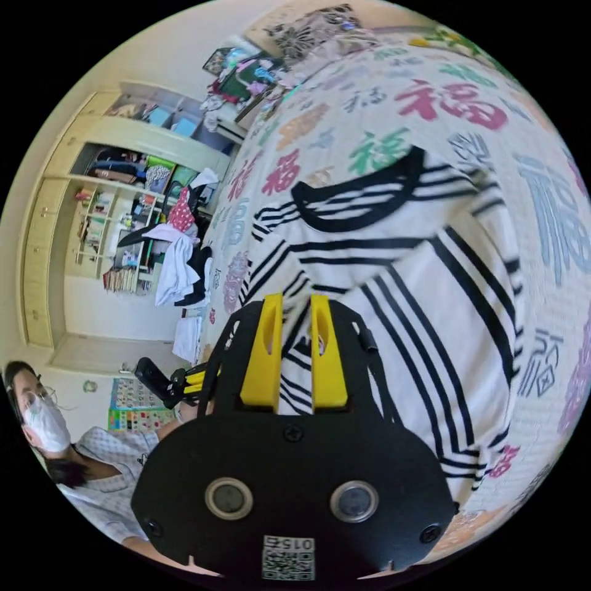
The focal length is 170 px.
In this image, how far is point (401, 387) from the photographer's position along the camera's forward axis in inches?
4.88

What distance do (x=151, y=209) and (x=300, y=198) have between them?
6.766ft

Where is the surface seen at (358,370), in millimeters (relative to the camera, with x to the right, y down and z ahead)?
(28, 31, 68)

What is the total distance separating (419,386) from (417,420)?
33mm

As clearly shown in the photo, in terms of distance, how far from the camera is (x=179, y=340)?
59.0cm

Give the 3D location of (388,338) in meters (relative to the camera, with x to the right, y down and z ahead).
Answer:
(0.086, 0.035, 0.141)

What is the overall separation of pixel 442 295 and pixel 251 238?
12.89 inches

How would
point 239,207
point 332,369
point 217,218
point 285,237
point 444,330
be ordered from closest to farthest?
point 332,369 < point 444,330 < point 285,237 < point 239,207 < point 217,218

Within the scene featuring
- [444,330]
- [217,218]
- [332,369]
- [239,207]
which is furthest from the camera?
[217,218]

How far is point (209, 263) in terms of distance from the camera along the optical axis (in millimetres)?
498

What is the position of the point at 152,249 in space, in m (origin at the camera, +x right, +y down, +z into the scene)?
(-1.644, -0.588, 1.573)

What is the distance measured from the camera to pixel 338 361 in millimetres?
73

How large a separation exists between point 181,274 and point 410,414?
527 millimetres

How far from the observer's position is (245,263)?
1.117 feet

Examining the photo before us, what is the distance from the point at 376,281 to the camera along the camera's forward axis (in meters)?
0.154

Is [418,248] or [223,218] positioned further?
[223,218]

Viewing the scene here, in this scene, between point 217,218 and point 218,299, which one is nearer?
point 218,299

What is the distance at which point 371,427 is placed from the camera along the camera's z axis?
1.73 inches

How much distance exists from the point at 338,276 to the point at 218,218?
57.8cm

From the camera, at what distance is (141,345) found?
181.5cm

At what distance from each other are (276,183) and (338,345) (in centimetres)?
35.5

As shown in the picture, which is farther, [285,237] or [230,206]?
[230,206]

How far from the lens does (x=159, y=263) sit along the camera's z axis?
1606mm
